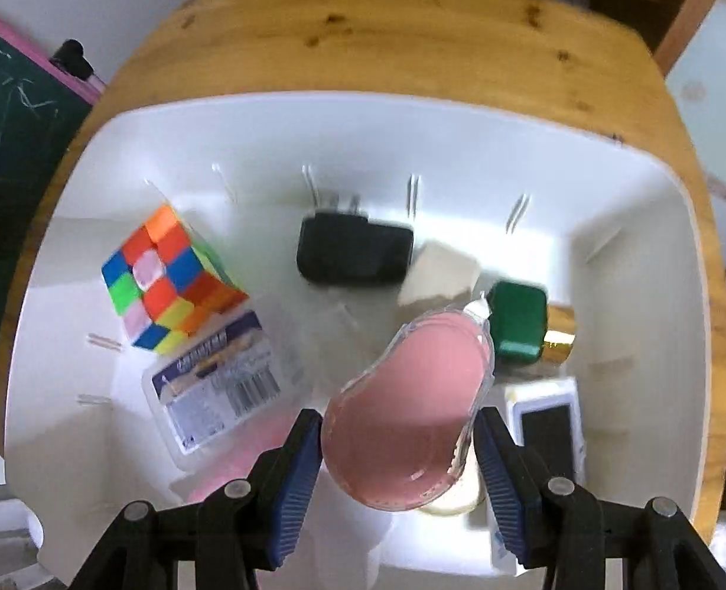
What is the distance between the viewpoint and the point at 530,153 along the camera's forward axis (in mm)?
142

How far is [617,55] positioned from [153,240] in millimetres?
473

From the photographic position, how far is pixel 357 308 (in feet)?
0.66

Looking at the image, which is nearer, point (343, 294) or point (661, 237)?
point (661, 237)

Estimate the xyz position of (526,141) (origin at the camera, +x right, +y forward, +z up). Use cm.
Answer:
(6.8, 13.7, 6.8)

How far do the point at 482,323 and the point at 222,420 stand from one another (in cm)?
12.5

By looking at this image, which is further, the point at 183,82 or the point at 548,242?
the point at 183,82

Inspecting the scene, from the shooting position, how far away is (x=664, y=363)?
12.3 centimetres

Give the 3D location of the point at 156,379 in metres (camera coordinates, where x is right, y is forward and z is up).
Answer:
(-0.109, 0.166, -0.041)

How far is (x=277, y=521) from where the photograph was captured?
0.07 meters

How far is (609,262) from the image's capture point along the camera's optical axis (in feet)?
0.59

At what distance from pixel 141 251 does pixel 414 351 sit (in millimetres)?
142

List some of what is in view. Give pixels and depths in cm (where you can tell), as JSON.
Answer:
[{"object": "green bottle", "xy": [519, 328], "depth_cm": 15.3}, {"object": "black charger", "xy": [352, 255], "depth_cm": 18.6}, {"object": "white tray", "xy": [619, 189], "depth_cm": 14.1}, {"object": "barcoded plastic box", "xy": [217, 385], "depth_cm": 16.2}, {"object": "puzzle cube", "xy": [170, 277], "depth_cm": 15.3}, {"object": "clear shell", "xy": [412, 396]}]

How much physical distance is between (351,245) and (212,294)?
0.07 m

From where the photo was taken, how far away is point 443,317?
0.377ft

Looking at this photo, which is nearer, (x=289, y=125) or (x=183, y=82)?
(x=289, y=125)

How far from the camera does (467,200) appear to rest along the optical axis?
0.611 ft

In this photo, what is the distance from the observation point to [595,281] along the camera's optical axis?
0.19 metres
